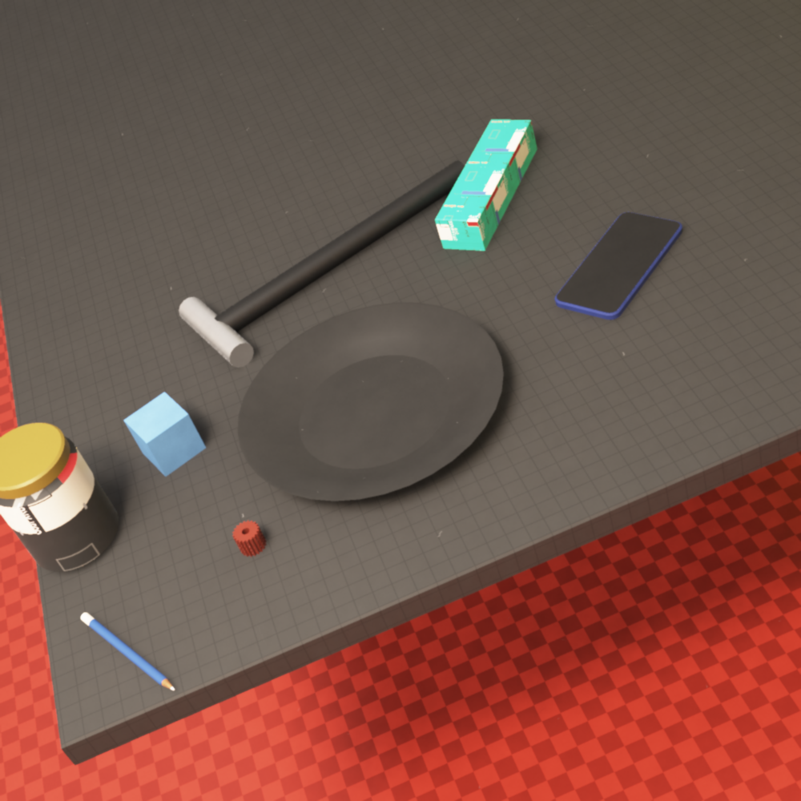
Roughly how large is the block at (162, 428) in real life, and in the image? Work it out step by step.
Actual size ≈ 6.3 cm
Edge pixels: (146, 405), (185, 462)
Size in the image = √((185 - 146)² + (462 - 405)²) = 69 px
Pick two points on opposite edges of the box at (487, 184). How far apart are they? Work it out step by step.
Actual size ≈ 5.7 cm
Edge pixels: (462, 171), (511, 196)
Size in the image = √((511 - 462)² + (196 - 171)²) = 55 px
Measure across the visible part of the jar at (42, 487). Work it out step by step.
Actual size ≈ 13.1 cm
Edge pixels: (8, 433), (89, 561)
Size in the image = √((89 - 8)² + (561 - 433)²) = 151 px
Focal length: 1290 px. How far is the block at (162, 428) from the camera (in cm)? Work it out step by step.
Distance from the camera = focal length × actual size / size in the image = 1290 × 6.3 / 69 = 117.8 cm
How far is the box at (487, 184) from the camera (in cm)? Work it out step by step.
Distance from the camera = focal length × actual size / size in the image = 1290 × 5.7 / 55 = 133.7 cm
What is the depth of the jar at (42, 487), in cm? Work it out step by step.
Distance from the camera = focal length × actual size / size in the image = 1290 × 13.1 / 151 = 111.9 cm
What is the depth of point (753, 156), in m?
1.294
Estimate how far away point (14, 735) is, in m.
1.915
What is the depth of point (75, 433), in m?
1.259
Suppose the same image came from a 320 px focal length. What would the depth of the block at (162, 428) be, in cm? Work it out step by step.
Distance from the camera = focal length × actual size / size in the image = 320 × 6.3 / 69 = 29.2 cm
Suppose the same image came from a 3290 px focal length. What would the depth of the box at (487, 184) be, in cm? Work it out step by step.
Distance from the camera = focal length × actual size / size in the image = 3290 × 5.7 / 55 = 341.0 cm
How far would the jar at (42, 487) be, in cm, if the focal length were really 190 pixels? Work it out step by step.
Distance from the camera = focal length × actual size / size in the image = 190 × 13.1 / 151 = 16.5 cm
